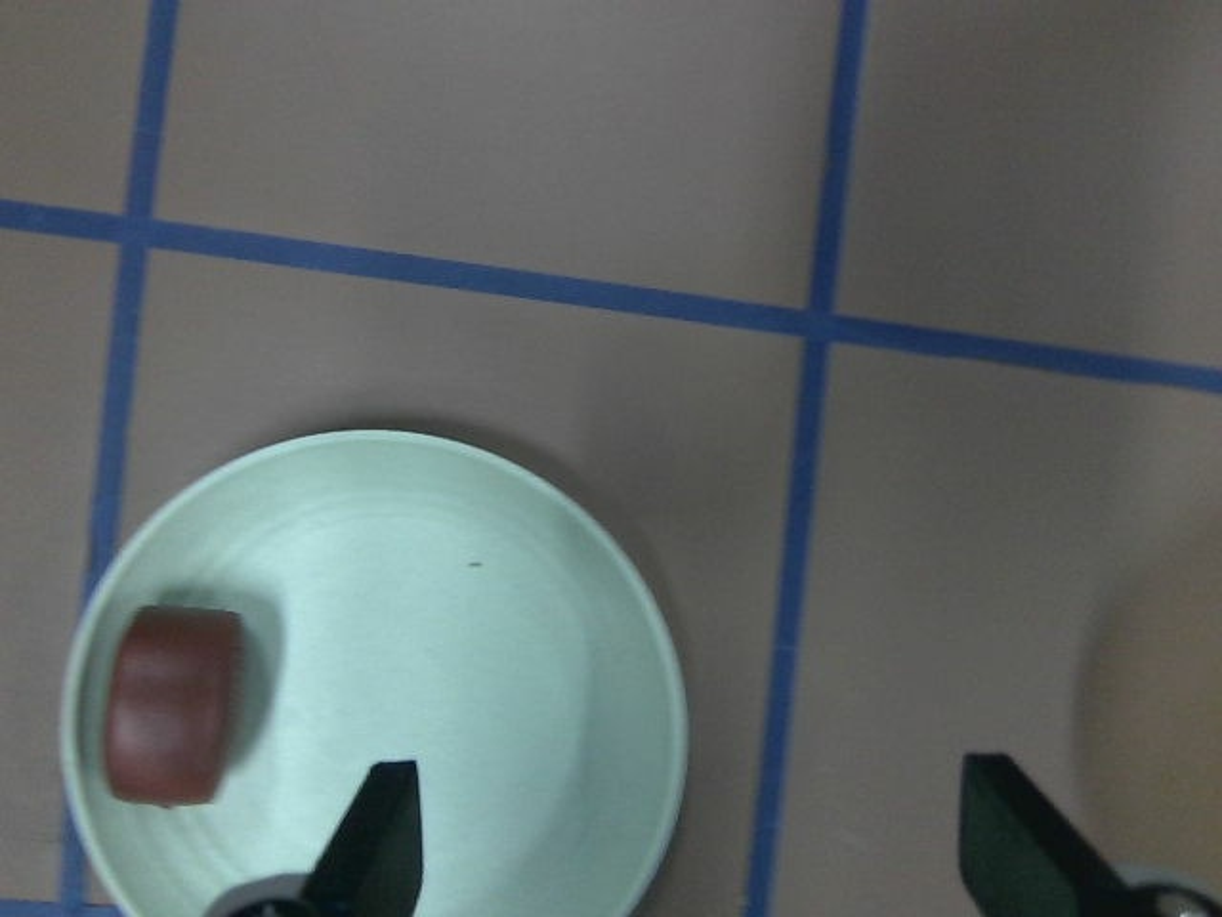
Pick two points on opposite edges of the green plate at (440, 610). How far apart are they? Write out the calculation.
Real span ≈ 19.7 cm
Opposite edges: (67, 674), (678, 674)
Span in pixels = 678 − 67 = 611 px
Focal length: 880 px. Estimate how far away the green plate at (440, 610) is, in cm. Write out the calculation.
Depth = focal length × real span ÷ span in pixels = 880 × 19.7 ÷ 611 = 28.4 cm
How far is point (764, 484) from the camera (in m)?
0.32
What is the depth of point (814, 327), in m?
0.32
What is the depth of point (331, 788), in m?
0.31
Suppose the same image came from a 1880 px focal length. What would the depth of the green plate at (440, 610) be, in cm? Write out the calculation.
Depth = focal length × real span ÷ span in pixels = 1880 × 19.7 ÷ 611 = 60.6 cm
